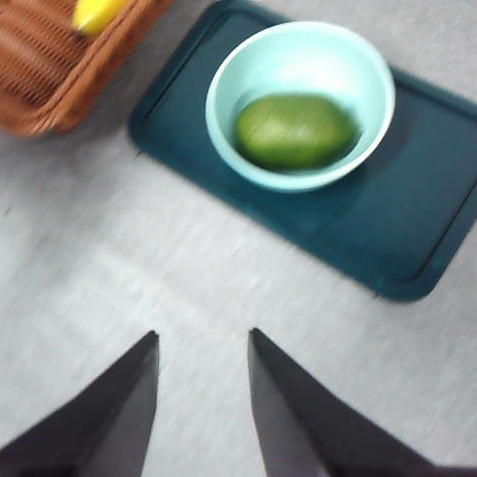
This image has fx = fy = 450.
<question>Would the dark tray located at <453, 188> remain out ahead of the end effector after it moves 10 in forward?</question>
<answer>no</answer>
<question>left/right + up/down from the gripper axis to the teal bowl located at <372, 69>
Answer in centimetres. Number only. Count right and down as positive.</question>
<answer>[11.3, -6.8]</answer>
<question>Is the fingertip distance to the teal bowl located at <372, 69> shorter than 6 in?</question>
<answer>no</answer>
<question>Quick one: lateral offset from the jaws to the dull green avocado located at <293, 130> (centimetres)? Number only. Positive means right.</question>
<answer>6.1</answer>
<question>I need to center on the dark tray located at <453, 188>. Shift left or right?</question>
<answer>right</answer>
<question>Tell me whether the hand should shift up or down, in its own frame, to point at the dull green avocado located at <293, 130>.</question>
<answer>up</answer>
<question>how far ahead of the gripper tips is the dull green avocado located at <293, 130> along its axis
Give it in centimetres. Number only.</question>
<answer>20.3</answer>
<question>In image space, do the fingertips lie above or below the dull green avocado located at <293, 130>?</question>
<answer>below</answer>
